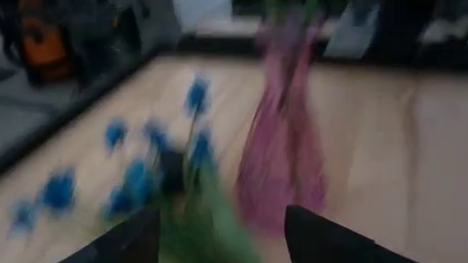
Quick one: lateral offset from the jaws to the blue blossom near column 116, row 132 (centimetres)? Roughly 8.5 centimetres to the left for the blue blossom near column 116, row 132.
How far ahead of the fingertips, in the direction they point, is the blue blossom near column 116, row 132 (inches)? 6.7 inches in the pointing direction.
